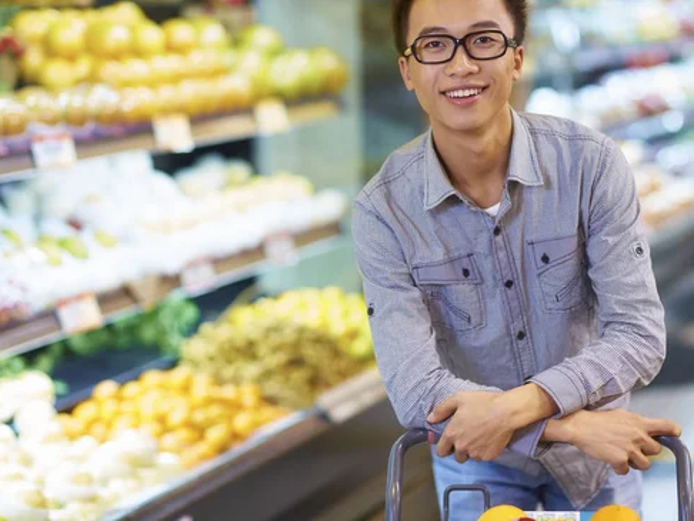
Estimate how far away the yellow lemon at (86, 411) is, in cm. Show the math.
Edges: (71, 412), (97, 412)
Actual span ≈ 7.9 cm
Span in pixels = 97 − 71 = 26 px
Focal length ≈ 1020 px
Distance from the camera = focal length × actual span / span in pixels = 1020 × 7.9 / 26 = 309.9 cm
